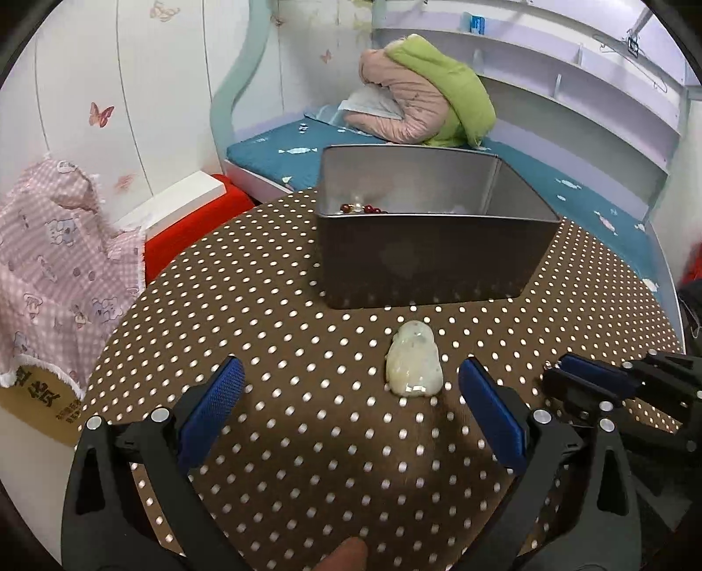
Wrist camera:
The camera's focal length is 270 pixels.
> how far is the rectangular metal tin near (430, 259) from the spot at (353, 94) in real life
Use mm. Return JSON.
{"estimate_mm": 1339}
> Which is the far one, the spot at (353, 94) or the rectangular metal tin near (430, 259)? Return JSON.
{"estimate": "spot at (353, 94)"}
> Let me check the distance from the pale jade pendant near (412, 366) to the spot at (528, 193). Use mm. Return JSON.
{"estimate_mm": 142}
> the spot at (331, 245) further from lens than the spot at (464, 168)
Return JSON.
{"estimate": false}
> Is the pale jade pendant near (412, 366) more distant from the camera than 300 mm? Return JSON.
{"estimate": false}
> Is the spot at (418, 472) more in the foreground than the spot at (516, 289)? Return JSON.
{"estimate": true}
> Who is nearer to the camera, the spot at (528, 193) or the spot at (512, 392)? Return JSON.
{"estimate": "spot at (512, 392)"}
